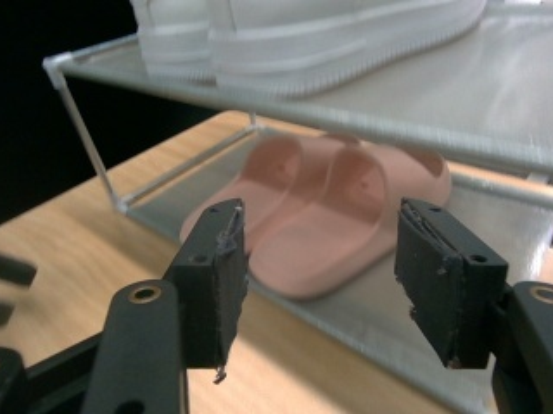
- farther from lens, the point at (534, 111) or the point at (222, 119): the point at (222, 119)
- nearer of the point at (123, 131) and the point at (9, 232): the point at (9, 232)
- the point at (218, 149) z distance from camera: 58.6 cm
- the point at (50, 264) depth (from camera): 42.7 cm
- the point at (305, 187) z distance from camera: 40.5 cm
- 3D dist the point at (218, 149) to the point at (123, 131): 72.1 cm
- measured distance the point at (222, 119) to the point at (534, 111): 56.6 cm
